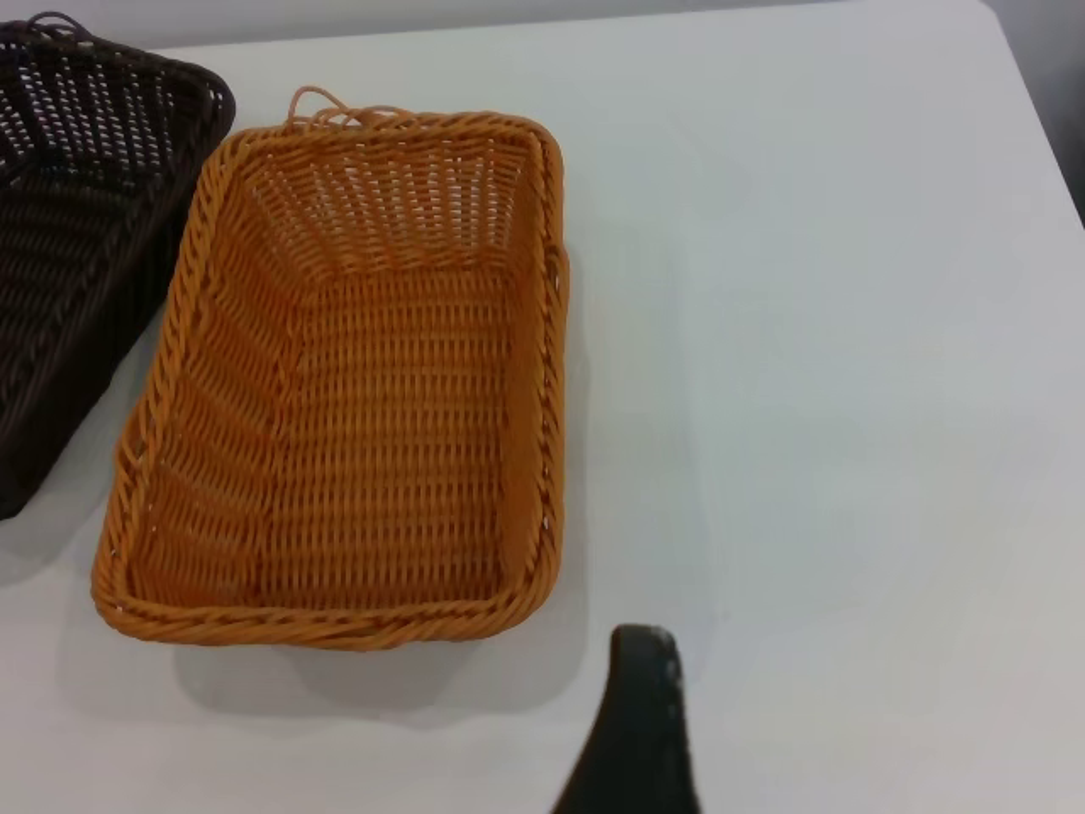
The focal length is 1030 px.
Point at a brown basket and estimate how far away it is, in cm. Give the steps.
Pixel: (341, 448)
Edges: (154, 362), (562, 377)
Size in pixels = √((562 - 154)² + (377 - 362)²) = 408 px
Physical size ≈ 20.0 cm
Depth = focal length · physical size / size in pixels = 1030 · 20.0 / 408 = 50.5 cm
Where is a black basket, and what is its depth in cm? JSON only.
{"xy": [111, 126], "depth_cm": 68.0}
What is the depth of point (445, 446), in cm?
55.6
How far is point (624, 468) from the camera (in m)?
0.548
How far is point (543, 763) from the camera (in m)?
0.466
